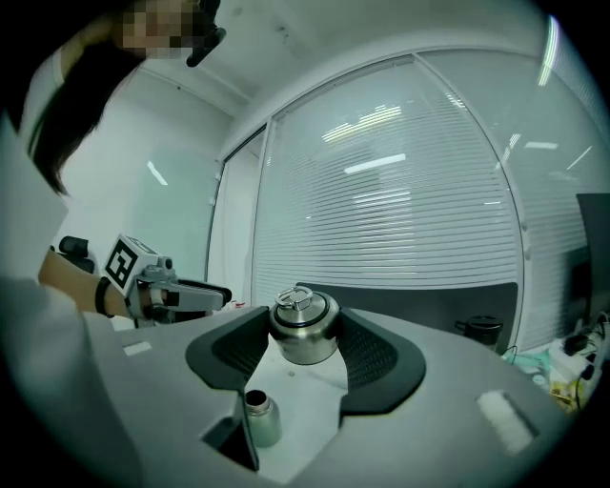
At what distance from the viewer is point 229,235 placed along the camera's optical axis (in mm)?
1784

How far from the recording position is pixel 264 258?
30.54 inches

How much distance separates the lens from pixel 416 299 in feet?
1.081

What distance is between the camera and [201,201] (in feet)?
4.355

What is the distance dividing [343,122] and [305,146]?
24.6cm

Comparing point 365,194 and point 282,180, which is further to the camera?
point 282,180

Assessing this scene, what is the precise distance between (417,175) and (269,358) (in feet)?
2.620

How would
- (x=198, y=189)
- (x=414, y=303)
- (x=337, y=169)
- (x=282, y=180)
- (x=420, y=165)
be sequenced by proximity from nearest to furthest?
(x=414, y=303) < (x=420, y=165) < (x=337, y=169) < (x=282, y=180) < (x=198, y=189)

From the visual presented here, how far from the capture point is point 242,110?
5.300 ft

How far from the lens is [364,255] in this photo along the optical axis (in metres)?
0.472

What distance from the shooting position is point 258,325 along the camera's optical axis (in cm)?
7.8

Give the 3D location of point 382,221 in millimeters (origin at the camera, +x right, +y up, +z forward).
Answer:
(262, 57, 454)

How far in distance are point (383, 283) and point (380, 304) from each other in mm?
68

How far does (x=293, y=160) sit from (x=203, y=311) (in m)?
0.836

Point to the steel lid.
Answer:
(302,323)

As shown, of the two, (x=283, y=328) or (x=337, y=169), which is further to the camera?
(x=337, y=169)

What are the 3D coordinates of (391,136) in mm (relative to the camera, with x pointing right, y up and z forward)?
(349, 415, 463)

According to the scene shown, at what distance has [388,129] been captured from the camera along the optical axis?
0.471 meters
